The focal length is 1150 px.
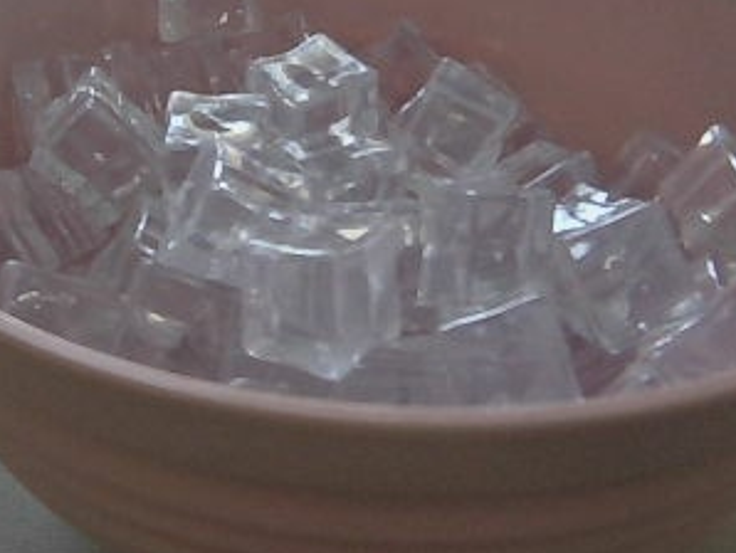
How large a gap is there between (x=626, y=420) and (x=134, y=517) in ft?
0.225

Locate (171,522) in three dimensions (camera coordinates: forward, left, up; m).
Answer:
(0.156, 0.027, -0.033)

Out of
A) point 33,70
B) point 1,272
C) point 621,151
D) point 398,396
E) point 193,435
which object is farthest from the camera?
point 621,151

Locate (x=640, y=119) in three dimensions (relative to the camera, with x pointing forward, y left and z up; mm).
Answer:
(278, -65, 37)

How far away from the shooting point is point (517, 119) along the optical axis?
28.7 cm

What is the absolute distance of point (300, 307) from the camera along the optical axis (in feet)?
0.641

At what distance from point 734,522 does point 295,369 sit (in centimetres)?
11.4

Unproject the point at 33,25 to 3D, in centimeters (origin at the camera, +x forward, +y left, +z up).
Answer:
(25.6, 7.7, 5.8)

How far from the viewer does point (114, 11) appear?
0.273m

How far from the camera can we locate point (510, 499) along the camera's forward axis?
5.67 inches

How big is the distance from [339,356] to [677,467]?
0.205 feet

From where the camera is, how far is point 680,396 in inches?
5.48

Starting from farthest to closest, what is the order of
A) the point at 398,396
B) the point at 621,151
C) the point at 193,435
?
the point at 621,151 → the point at 398,396 → the point at 193,435

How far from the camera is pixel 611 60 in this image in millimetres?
282

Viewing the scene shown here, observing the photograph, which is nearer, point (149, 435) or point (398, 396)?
point (149, 435)

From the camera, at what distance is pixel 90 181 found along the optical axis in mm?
236

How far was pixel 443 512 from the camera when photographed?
14.4 centimetres

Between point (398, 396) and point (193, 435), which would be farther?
point (398, 396)

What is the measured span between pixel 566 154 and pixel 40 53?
0.404 ft

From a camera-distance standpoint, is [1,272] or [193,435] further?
[1,272]

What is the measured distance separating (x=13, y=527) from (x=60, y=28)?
0.372ft

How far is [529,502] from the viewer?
145 millimetres
